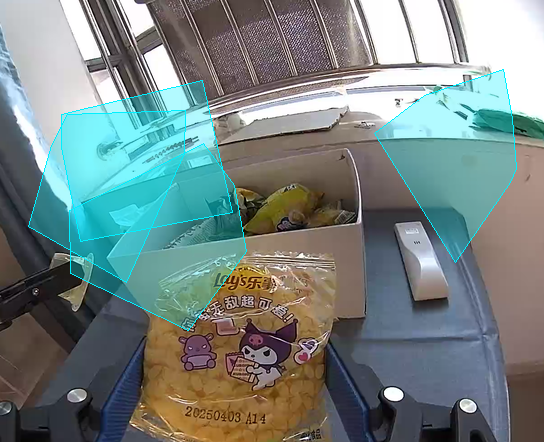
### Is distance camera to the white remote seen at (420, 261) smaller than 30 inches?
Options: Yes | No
Yes

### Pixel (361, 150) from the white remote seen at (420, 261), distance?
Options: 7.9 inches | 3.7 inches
7.9 inches

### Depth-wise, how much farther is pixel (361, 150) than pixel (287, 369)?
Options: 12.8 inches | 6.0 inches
12.8 inches

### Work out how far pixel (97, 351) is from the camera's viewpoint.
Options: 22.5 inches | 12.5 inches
12.5 inches

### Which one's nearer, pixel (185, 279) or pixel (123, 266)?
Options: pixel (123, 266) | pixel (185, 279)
pixel (185, 279)

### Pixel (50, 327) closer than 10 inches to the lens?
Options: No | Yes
No

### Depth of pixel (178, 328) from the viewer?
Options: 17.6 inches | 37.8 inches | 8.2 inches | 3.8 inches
3.8 inches

